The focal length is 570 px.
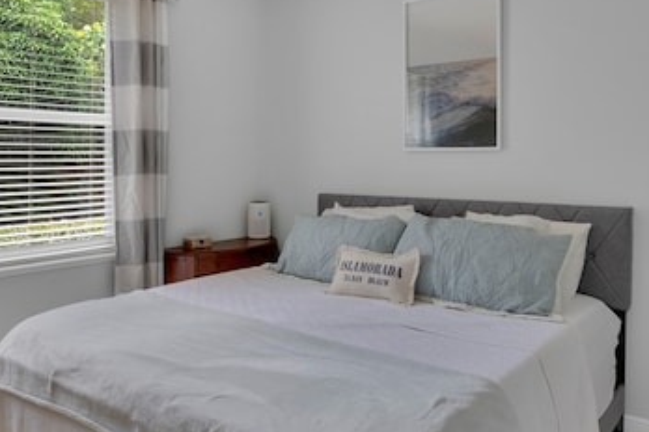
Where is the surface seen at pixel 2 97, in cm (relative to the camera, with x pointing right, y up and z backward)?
(-158, 59, -286)

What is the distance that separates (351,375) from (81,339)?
94cm

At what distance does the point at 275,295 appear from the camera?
2713mm

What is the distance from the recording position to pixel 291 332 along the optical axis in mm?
2109

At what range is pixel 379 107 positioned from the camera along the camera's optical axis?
341 cm

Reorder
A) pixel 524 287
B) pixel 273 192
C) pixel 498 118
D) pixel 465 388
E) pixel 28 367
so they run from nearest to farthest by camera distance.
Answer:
1. pixel 465 388
2. pixel 28 367
3. pixel 524 287
4. pixel 498 118
5. pixel 273 192

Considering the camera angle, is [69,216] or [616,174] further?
[69,216]

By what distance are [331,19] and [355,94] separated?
537mm

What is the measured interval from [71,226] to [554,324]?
8.22ft

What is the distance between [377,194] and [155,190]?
50.8 inches

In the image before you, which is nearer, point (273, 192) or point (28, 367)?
point (28, 367)

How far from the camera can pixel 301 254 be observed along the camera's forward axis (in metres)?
3.14

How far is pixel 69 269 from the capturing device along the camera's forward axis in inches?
124

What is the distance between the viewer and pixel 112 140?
3219 millimetres

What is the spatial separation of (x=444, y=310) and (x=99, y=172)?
2083 millimetres

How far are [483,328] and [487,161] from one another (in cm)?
115

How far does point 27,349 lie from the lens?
6.66 feet

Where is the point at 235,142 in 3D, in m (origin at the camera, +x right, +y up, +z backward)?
(-0.60, 0.51, -3.90)

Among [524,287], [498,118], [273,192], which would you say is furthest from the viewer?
[273,192]

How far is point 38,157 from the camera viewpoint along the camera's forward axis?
3.03 meters

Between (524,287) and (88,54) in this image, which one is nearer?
(524,287)

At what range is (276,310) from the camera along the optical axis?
244 cm

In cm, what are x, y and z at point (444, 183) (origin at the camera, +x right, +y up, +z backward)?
(68, 19, -318)
